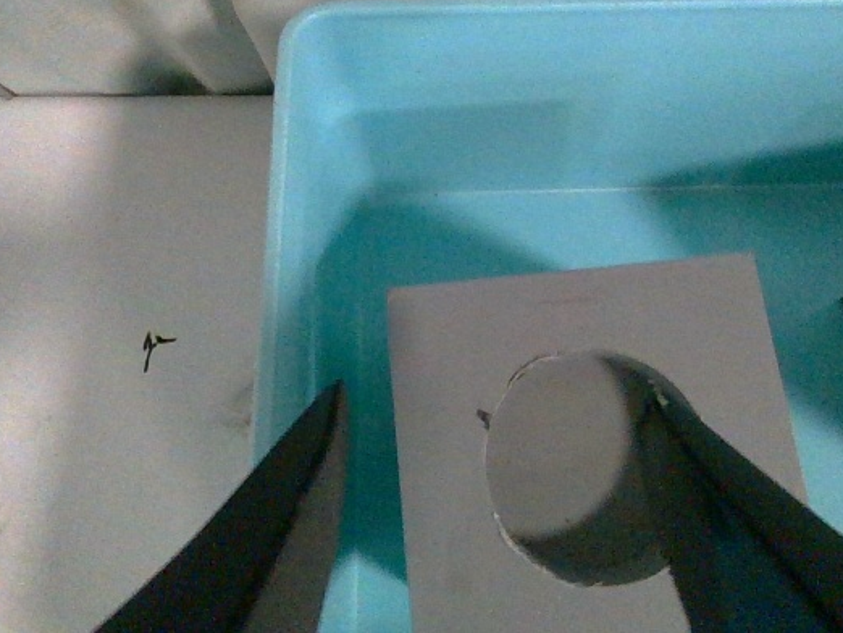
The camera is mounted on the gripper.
<question>How far should I advance the hand so its fingertips are level with the blue box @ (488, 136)? Tell me briefly.</question>
<answer>13.8 centimeters.</answer>
<question>Is the blue box leftward or rightward of the gripper? Tell me briefly.</question>
<answer>The blue box? right.</answer>
